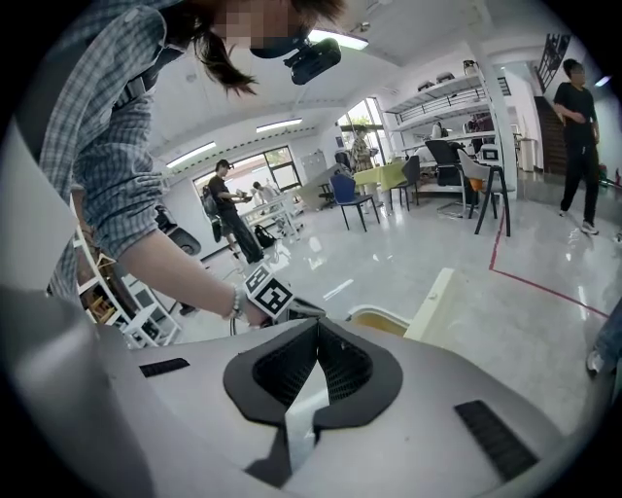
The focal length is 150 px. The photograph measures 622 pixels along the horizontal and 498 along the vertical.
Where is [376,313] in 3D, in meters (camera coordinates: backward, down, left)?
(-0.402, 0.196, -0.177)

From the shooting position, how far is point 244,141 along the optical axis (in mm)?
3597

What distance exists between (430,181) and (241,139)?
498.6 cm

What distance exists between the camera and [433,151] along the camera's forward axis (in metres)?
1.347

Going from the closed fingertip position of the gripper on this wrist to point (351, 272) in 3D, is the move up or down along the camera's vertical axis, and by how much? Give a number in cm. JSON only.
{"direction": "down", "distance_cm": 16.3}

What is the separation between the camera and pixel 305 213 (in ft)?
15.989

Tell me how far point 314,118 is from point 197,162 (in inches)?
149.49

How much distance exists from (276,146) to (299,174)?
1263 mm

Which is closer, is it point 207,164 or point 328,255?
point 328,255

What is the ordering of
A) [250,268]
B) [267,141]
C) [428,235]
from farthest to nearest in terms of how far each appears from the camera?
[267,141], [250,268], [428,235]

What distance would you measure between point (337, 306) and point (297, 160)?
5092 millimetres

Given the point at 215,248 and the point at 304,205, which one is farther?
the point at 304,205

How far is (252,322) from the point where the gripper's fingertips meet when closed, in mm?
208

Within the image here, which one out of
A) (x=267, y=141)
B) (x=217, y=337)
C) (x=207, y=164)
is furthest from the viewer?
(x=267, y=141)

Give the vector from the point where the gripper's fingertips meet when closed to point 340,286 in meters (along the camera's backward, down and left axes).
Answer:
(-1.055, 0.256, -0.194)

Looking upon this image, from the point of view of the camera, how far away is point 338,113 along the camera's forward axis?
3.360 m

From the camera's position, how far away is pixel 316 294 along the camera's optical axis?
117.1 cm

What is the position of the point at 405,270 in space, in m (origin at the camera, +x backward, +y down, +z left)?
(-1.035, 0.175, -0.684)

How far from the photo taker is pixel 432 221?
5.062 feet

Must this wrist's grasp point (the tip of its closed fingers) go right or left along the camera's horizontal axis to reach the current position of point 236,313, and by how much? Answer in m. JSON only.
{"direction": "left", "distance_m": 0.134}

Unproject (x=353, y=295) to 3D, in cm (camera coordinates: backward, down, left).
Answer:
(-102.3, 34.0, -25.9)

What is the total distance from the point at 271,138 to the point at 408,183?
4463 millimetres

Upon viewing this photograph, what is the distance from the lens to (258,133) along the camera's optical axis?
345.2cm

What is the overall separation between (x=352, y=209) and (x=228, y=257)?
319.9 cm

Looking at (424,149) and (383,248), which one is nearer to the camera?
(383,248)

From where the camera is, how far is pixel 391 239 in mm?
1522

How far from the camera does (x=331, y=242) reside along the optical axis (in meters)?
2.009
